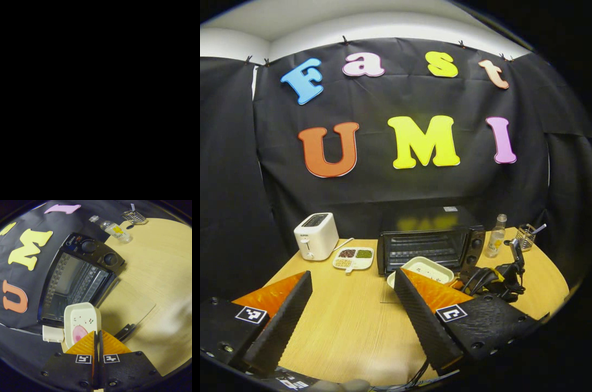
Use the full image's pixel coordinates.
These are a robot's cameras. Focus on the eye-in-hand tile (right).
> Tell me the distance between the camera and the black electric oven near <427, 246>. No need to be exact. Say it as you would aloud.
Six hundred eleven millimetres.
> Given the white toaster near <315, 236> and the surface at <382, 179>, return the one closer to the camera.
The white toaster near <315, 236>.
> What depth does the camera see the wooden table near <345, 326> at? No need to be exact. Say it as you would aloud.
Two hundred ninety-four millimetres.
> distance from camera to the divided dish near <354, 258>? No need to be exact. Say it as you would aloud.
Five hundred eighty-three millimetres.
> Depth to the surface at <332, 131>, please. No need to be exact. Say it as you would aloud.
Seven hundred ten millimetres.
